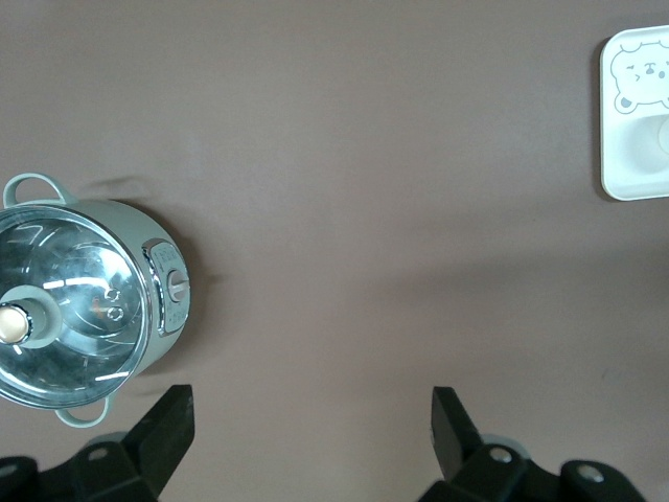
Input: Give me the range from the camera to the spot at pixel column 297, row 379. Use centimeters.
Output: 60.8 cm
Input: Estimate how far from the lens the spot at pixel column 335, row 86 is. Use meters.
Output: 0.551 m
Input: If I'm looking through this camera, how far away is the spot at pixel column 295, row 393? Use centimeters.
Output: 61.1 cm
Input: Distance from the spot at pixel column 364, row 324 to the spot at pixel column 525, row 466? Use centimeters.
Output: 49.7 cm
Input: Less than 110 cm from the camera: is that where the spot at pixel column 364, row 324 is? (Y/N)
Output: Y
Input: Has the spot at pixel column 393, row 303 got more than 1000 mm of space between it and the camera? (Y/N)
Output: N
